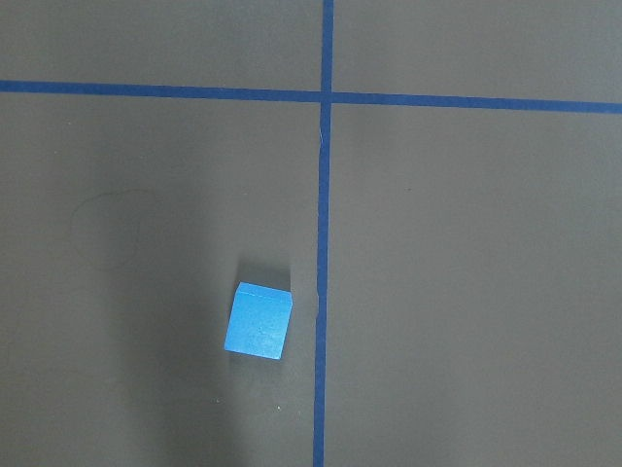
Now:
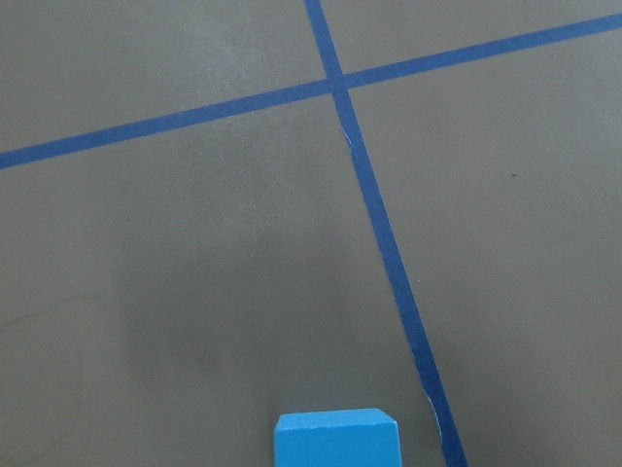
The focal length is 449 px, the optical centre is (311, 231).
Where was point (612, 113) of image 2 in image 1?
[485, 167]
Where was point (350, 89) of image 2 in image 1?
[332, 103]
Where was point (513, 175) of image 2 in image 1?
[410, 188]
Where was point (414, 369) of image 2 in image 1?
[315, 278]
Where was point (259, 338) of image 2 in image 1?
[238, 240]
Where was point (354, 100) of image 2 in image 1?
[332, 112]
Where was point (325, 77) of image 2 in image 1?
[319, 90]
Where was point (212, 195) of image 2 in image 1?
[230, 150]
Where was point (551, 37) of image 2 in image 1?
[472, 104]
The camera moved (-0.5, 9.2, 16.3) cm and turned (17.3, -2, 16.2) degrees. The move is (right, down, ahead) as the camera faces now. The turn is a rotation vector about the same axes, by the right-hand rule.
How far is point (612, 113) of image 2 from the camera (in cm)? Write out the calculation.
Same point in image 1: (485, 167)
Lens distortion: small
Corrected for the turn = (485, 167) rotated by (-17.3, 2, -16.2) degrees = (495, 253)
Disparity in y = 253 - 113 = 140 px
Pixels from centre = 253 - 231 = 22 px
Depth = (focal length * move down - pixels from centre * move ahead) / disparity = (449 * 9.2 - 22 * 16.3) / 140 = (4130.8 - 358.6) / 140 = 3772.2 / 140 = 26.9 cm
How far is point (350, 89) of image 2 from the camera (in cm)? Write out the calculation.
Same point in image 1: (332, 103)
Lens distortion: small
Corrected for the turn = (332, 103) rotated by (-17.3, 2, -16.2) degrees = (330, 237)
Disparity in y = 237 - 89 = 148 px
Pixels from centre = 237 - 231 = 6 px
Depth = (focal length * move down - pixels from centre * move ahead) / disparity = (449 * 9.2 - 6 * 16.3) / 148 = (4130.8 - 97.8) / 148 = 4033 / 148 = 27.2 cm
